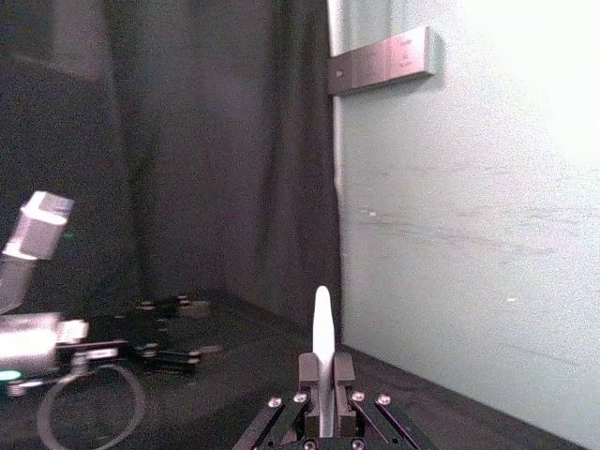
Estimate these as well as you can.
Question: How far is pixel 511,65 from where the picture was taken?
a. 128 cm
b. 45 cm
c. 64 cm
d. 91 cm
Answer: c.

Question: What's the distance to pixel 73,201 from the camera position?
a. 323 cm
b. 71 cm
c. 687 cm
d. 151 cm
Answer: b.

Question: Where along the depth axis is pixel 352,257, counting from the camera?
a. 95 cm
b. 44 cm
Answer: a.

Question: 180 cm — is pixel 193,226 closer than that to the camera?
a. No
b. Yes
Answer: b.

Question: I'm trying to tell which is farther from the camera, pixel 551,131 or pixel 296,28.
a. pixel 551,131
b. pixel 296,28
Answer: b.

Question: What depth would a depth sensor at the camera report for pixel 34,98?
a. 66 cm
b. 107 cm
Answer: a.

Question: Measure the straight-line distance from pixel 352,257 to pixel 193,226.
a. 70 cm
b. 13 cm
c. 23 cm
d. 40 cm
Answer: d.

